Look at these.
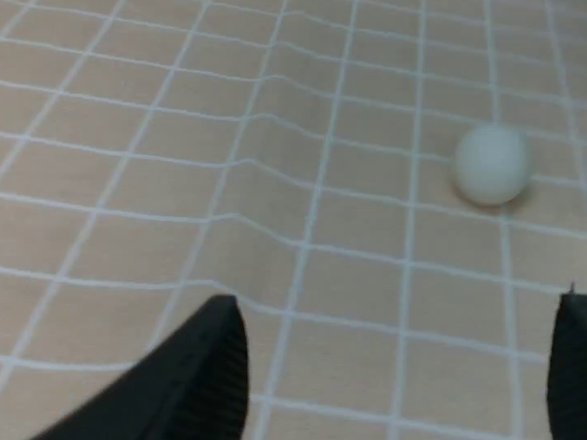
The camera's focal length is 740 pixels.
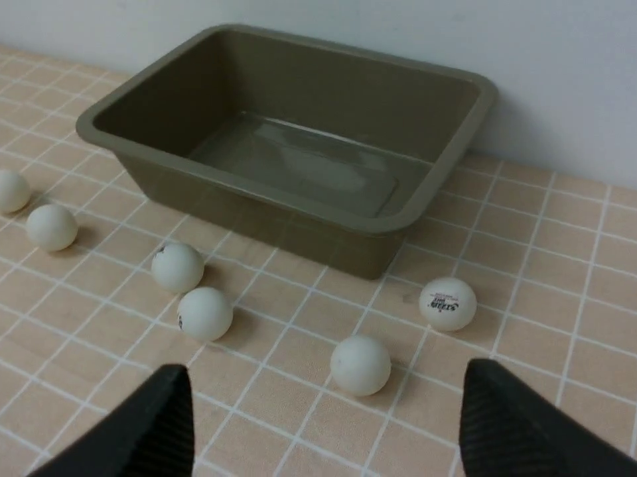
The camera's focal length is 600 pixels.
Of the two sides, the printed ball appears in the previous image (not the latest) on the right.
